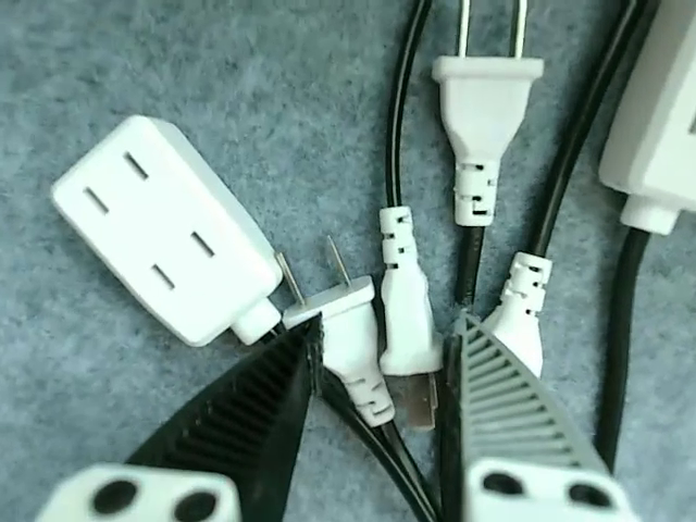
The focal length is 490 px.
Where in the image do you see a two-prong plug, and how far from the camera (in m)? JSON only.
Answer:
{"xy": [350, 326], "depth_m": 0.113}

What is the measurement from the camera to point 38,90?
11.3 centimetres

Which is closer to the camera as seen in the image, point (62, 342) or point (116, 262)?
point (116, 262)

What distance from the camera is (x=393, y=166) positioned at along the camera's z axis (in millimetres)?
110

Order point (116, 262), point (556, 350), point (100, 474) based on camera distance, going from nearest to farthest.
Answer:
1. point (100, 474)
2. point (116, 262)
3. point (556, 350)

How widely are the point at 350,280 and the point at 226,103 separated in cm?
5.0

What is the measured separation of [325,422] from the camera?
0.129 m

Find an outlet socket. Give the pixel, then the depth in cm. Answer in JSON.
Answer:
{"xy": [163, 228], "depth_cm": 10.0}

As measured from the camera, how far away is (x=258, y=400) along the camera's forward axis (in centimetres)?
9.8

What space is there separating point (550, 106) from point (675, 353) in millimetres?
69

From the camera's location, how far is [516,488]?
0.245 feet

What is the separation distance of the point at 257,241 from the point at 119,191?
1.14 inches

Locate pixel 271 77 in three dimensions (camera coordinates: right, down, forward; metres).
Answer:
(-0.017, -0.042, 0.112)

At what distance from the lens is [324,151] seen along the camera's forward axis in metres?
0.115

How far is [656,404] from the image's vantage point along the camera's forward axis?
0.125 metres

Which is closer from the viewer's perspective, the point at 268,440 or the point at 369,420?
the point at 268,440

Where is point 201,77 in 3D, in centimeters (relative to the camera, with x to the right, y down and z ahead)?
(-3.3, -4.2, 11.2)

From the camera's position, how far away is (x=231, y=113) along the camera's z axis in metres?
0.113
